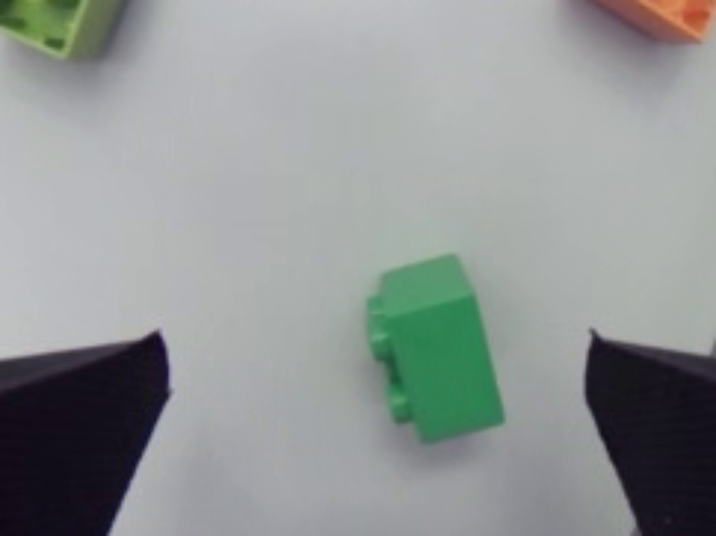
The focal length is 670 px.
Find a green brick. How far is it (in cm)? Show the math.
Position in the image: (424, 315)
Opposite edges: (384, 362), (484, 337)
Size in the image = √((484 - 384)² + (362 - 337)²) = 103 px
True size ≈ 2.1 cm
Depth = focal length · true size / size in the image = 670 · 2.1 / 103 = 13.7 cm
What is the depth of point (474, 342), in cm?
13.3
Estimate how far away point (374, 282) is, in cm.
16.3
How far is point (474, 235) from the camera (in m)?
0.162
